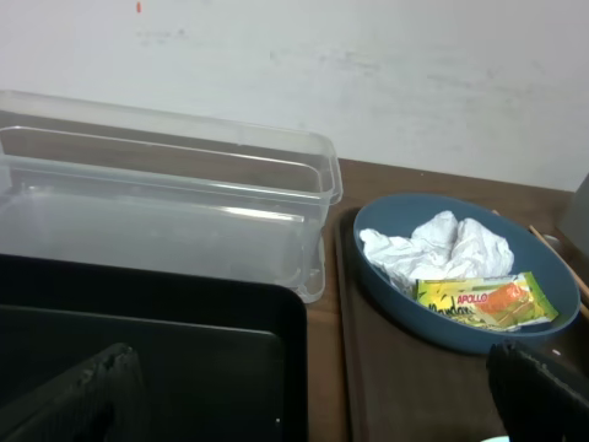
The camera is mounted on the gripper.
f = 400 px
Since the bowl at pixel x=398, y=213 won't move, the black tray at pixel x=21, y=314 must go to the right in the image to meet it.
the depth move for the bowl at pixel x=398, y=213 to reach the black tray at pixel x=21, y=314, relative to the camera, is closer
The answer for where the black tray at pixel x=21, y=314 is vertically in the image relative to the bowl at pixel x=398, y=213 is down.
